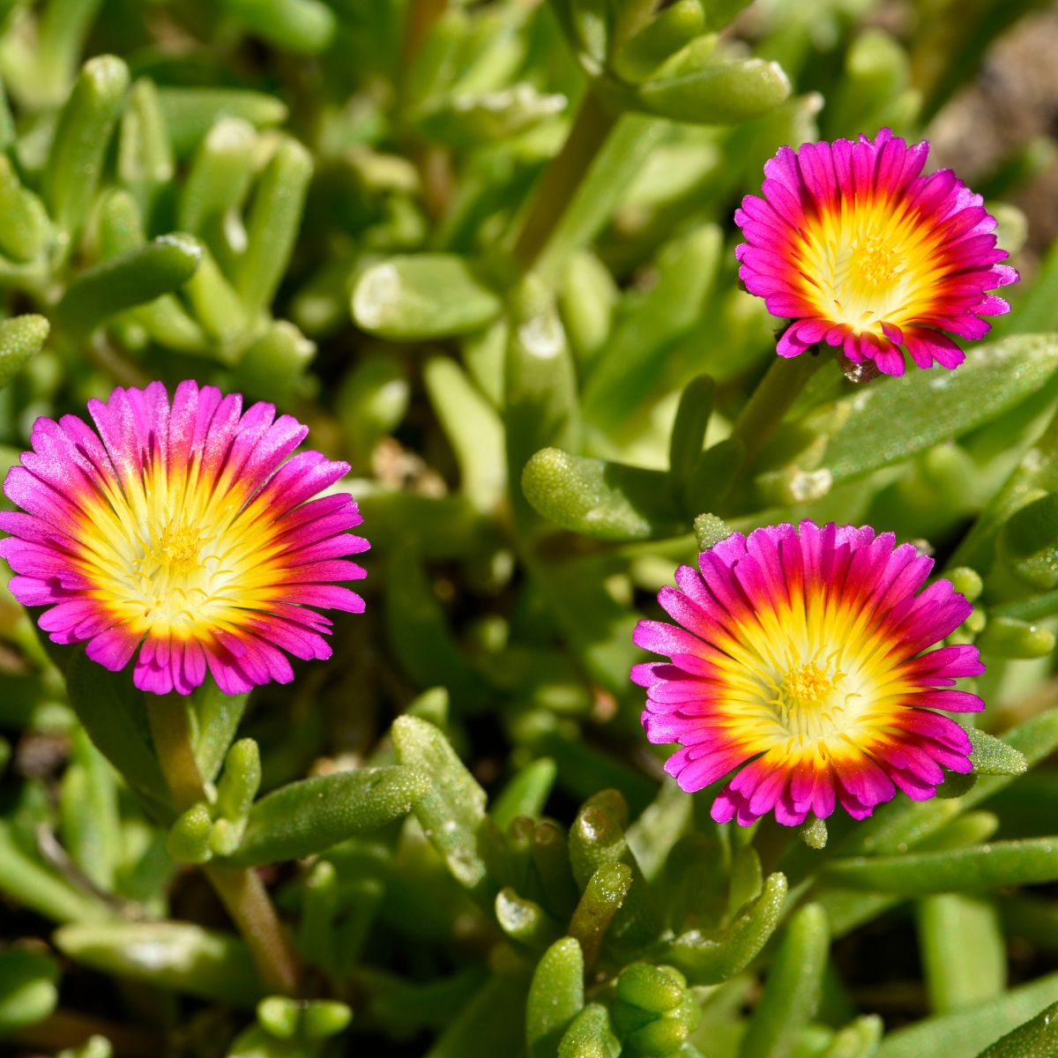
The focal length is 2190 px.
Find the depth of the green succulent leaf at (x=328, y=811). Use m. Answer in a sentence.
The image puts the green succulent leaf at (x=328, y=811) at a depth of 0.250m.
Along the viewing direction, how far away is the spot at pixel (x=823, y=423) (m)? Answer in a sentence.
In camera coordinates, the spot at pixel (x=823, y=423) has a depth of 0.272m.
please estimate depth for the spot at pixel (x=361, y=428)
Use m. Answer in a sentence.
Along the camera's viewing axis, the spot at pixel (x=361, y=428) is 0.343m out.
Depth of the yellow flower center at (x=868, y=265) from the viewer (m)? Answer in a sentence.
The scene depth at the yellow flower center at (x=868, y=265) is 0.248m.
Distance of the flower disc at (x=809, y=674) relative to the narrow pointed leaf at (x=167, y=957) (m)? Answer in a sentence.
From the narrow pointed leaf at (x=167, y=957) to the flower disc at (x=809, y=674) it is 0.099m.
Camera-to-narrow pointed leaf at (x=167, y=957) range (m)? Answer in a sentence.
Measured from the camera, the narrow pointed leaf at (x=167, y=957) is 0.287m away.
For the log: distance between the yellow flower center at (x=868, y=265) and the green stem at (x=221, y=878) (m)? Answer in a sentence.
distance from the yellow flower center at (x=868, y=265) to the green stem at (x=221, y=878) is roughly 0.105m
